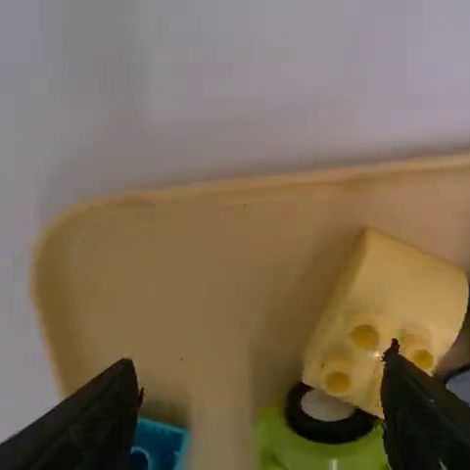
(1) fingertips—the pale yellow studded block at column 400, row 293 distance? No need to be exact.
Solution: about 49mm
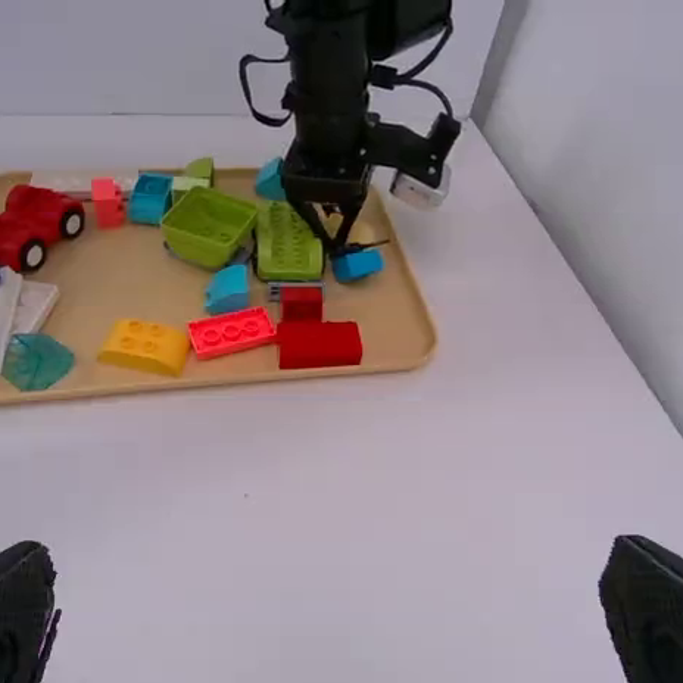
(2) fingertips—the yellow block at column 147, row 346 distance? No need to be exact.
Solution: about 352mm
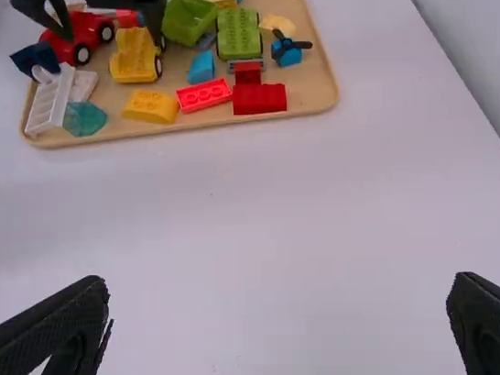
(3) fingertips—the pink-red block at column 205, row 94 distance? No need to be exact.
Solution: about 379mm
